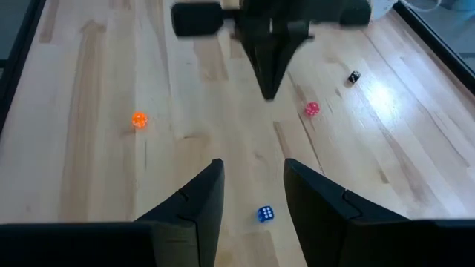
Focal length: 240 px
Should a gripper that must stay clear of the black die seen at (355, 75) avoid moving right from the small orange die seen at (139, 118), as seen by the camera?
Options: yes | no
yes

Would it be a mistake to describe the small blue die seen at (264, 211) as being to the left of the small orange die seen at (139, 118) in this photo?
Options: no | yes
yes

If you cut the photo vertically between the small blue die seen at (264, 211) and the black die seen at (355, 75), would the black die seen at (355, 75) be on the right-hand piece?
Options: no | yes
yes

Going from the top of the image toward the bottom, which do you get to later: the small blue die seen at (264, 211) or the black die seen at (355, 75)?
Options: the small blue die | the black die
the small blue die

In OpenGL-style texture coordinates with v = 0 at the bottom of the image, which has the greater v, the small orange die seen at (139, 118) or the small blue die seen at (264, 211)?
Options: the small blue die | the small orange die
the small orange die

